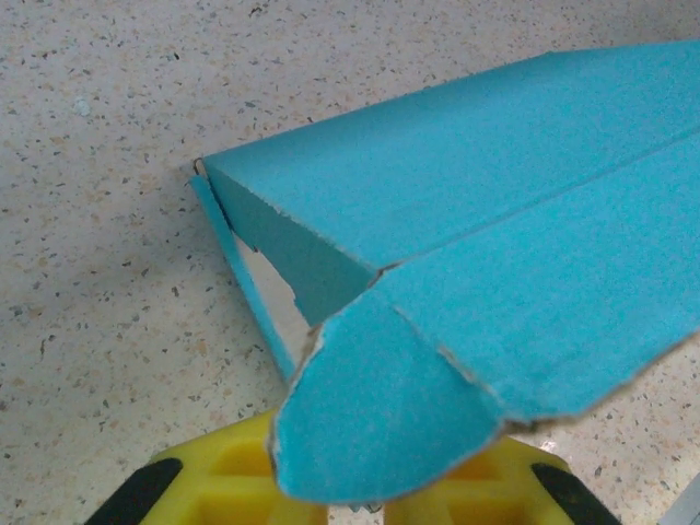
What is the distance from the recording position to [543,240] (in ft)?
0.205

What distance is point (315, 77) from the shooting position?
21.9 cm

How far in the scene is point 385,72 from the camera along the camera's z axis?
0.231m

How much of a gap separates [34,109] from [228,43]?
0.093 m

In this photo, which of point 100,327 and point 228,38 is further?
point 228,38

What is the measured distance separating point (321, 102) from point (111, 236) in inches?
4.59

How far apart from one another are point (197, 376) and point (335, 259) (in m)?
0.113

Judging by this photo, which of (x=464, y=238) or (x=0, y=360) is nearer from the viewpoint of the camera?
(x=464, y=238)

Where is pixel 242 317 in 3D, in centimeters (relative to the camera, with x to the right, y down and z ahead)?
(-4.3, 2.2, 17.0)

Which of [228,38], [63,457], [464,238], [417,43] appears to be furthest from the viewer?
[417,43]

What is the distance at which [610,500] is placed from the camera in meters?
0.179

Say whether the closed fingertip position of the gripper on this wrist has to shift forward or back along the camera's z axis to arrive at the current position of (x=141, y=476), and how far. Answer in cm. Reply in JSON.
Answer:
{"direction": "back", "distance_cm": 3.4}

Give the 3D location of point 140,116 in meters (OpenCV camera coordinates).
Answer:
(-0.094, -0.065, 0.190)

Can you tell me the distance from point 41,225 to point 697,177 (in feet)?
0.665

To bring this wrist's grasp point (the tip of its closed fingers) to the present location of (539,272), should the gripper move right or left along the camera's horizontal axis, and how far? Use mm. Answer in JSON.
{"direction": "right", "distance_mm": 24}

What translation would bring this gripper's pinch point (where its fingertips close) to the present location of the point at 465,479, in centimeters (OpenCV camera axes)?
(1.5, -0.4, -3.4)

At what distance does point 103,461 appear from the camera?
0.471 feet

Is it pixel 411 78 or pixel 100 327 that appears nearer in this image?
pixel 100 327

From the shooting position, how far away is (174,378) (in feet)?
0.516

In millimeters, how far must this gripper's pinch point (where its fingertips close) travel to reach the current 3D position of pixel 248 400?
80

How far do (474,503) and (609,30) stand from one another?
0.343 metres

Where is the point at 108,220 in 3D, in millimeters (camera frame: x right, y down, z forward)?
(-98, -17, 171)

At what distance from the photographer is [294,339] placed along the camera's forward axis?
0.170 meters

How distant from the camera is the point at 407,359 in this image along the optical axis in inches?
1.87

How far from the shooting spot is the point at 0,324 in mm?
151

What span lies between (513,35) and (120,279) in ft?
0.863

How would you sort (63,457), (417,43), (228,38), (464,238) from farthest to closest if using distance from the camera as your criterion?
(417,43)
(228,38)
(63,457)
(464,238)
